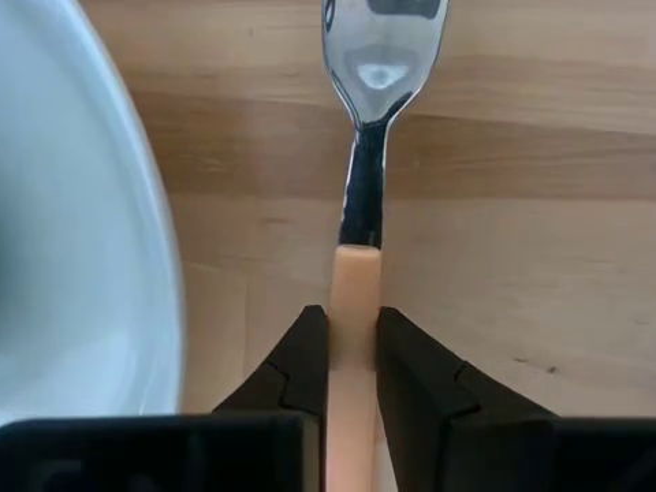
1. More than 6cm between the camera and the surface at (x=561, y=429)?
no
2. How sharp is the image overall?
Somewhat soft and slightly blurry
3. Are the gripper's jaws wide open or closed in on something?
Closed in around a handle
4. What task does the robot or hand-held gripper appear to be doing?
It seems to be picking up or placing a fork-like utensil on a wooden surface beside a white dish.
